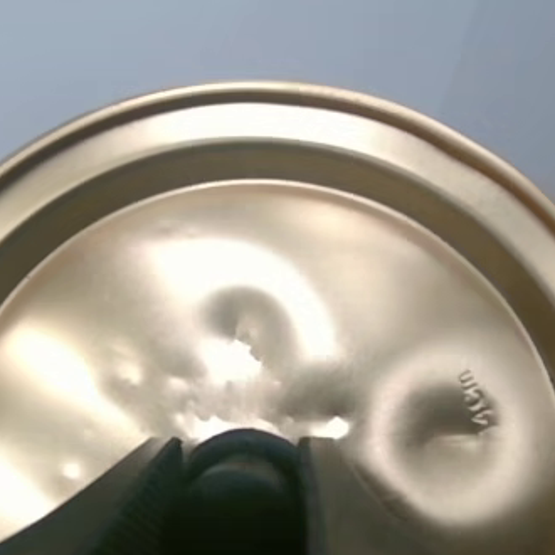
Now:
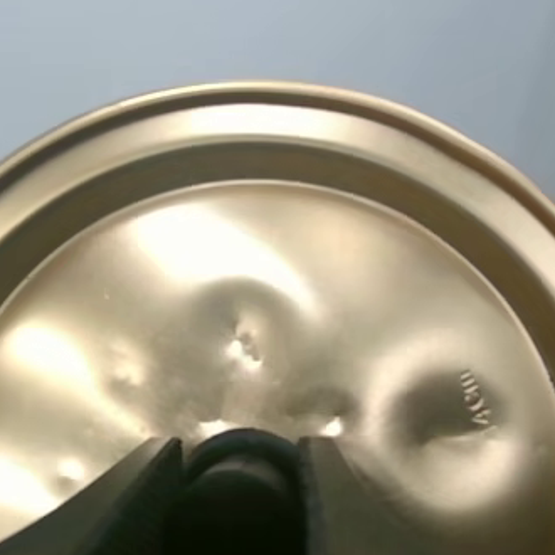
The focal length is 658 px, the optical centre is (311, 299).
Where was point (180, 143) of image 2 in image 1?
moved
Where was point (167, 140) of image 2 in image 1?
moved
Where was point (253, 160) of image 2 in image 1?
moved
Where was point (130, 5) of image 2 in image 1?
out of view
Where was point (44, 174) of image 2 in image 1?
moved
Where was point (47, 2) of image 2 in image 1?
out of view
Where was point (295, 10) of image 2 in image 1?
out of view
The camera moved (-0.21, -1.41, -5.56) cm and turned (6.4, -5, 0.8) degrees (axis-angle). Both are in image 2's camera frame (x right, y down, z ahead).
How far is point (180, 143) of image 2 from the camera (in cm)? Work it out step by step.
Match in image 1: it moved, so can't triangulate
Estimated depth ≈ 14.6 cm
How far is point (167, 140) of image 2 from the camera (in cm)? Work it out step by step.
Match in image 1: it moved, so can't triangulate
Estimated depth ≈ 14.6 cm
